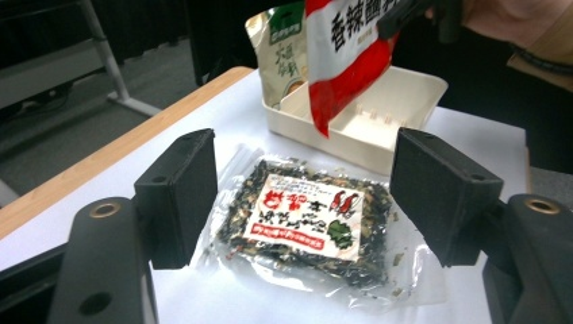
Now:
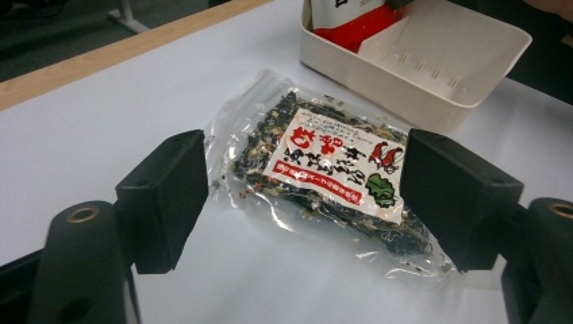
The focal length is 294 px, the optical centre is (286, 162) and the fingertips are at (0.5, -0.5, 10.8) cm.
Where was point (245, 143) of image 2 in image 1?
[227, 213]
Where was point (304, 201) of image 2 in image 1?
[277, 255]
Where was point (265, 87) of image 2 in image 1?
[240, 160]
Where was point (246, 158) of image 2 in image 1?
[229, 225]
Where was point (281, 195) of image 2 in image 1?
[258, 252]
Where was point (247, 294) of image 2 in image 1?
out of view
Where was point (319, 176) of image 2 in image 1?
[288, 231]
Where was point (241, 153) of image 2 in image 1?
[224, 222]
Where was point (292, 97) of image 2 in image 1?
[263, 165]
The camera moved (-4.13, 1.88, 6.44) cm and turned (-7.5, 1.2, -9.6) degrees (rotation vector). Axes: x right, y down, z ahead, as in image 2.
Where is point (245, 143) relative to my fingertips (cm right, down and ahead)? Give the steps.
In image 1: (227, 213)
Lens distortion: small
With the camera's turn undone = (227, 213) rotated by (7.5, -1.2, 9.6) degrees = (217, 163)
Parallax in x = 217 - 245 = -28 px
Pixels from centre = 217 - 286 = -69 px
Depth = (focal length * move right - pixels from centre * move ahead) / parallax = (294 * (-4.13) - (-69) * 6.44) / (-28) = (-1214.22 - (-444.36)) / (-28) = -769.86 / (-28) = 27.5 cm
Right of the camera = (x - centre x) * depth / focal length = (245 - 286) * 27.5 / 294 = -3.8 cm
Down from the camera = (y - centre y) * depth / focal length = (143 - 162) * 27.5 / 294 = -1.8 cm
Offset = (right, down, depth) - fingertips = (-3.8, -1.8, 27.5) - (0.5, -0.5, 10.8) = (-4.3, -1.3, 16.7) cm
Between the fingers? no
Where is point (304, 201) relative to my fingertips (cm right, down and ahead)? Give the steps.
In image 1: (277, 255)
Lens distortion: small
With the camera's turn undone = (277, 255) rotated by (7.5, -1.2, 9.6) degrees = (259, 211)
Parallax in x = 259 - 304 = -45 px
Pixels from centre = 259 - 286 = -27 px
Depth = (focal length * move right - pixels from centre * move ahead) / parallax = (294 * (-4.13) - (-27) * 6.44) / (-45) = (-1214.22 - (-173.88)) / (-45) = -1040.34 / (-45) = 23.1 cm
Right of the camera = (x - centre x) * depth / focal length = (304 - 286) * 23.1 / 294 = 1.4 cm
Down from the camera = (y - centre y) * depth / focal length = (201 - 162) * 23.1 / 294 = 3.1 cm
Offset = (right, down, depth) - fingertips = (1.4, 3.1, 23.1) - (0.5, -0.5, 10.8) = (0.9, 3.6, 12.3) cm
Between the fingers? no
